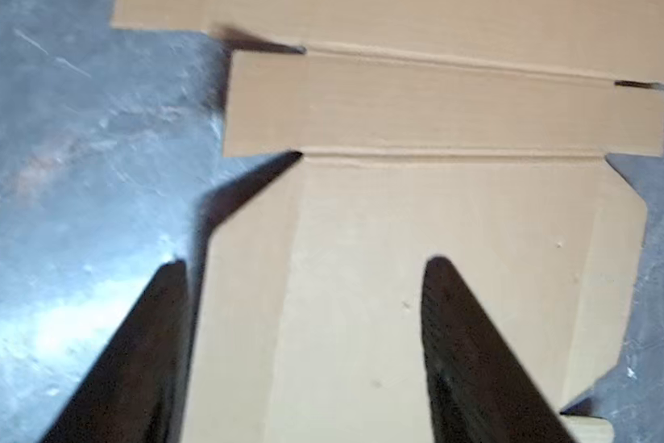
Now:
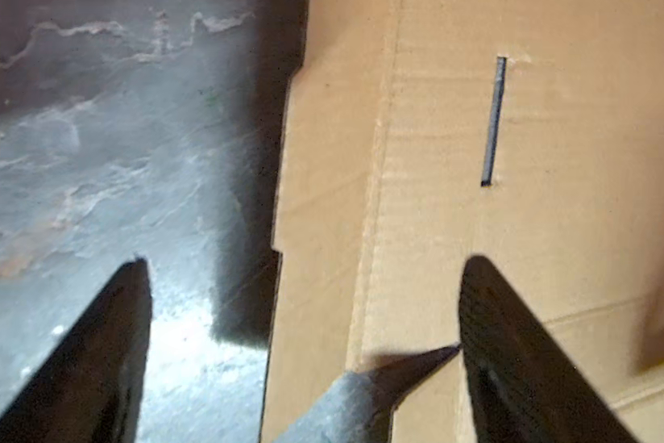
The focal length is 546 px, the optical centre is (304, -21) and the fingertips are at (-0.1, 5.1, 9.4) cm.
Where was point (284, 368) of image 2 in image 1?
out of view
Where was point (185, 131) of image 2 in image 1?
out of view
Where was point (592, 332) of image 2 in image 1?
[426, 79]
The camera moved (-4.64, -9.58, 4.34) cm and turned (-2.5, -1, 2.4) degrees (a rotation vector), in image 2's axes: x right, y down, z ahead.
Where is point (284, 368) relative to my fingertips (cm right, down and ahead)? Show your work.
In image 1: out of view, so can't triangulate
Estimated depth: about 13.4 cm
Right of the camera: about -0.5 cm
Down from the camera: about 8.9 cm
From the fingertips = (right, down, depth) - fingertips = (-0.5, 8.9, 13.4) - (-0.1, 5.1, 9.4) = (-0.4, 3.8, 4.0) cm
Is that point where the fingertips would close? no
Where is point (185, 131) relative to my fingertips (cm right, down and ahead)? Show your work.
In image 1: out of view, so can't triangulate
Estimated depth: about 13.4 cm
Right of the camera: about -2.9 cm
Down from the camera: about 3.5 cm
From the fingertips = (right, down, depth) - fingertips = (-2.9, 3.5, 13.4) - (-0.1, 5.1, 9.4) = (-2.8, -1.6, 4.0) cm
Is that point where the fingertips would close? no
